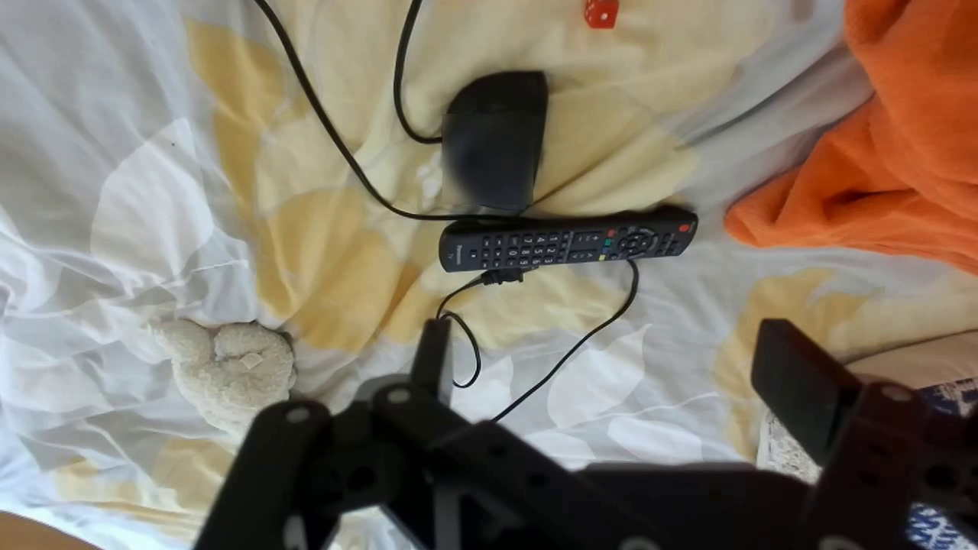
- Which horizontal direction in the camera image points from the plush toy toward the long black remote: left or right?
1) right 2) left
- 1
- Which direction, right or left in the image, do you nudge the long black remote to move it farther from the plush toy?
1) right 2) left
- 1
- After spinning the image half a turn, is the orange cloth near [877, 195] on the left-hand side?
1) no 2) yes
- 2
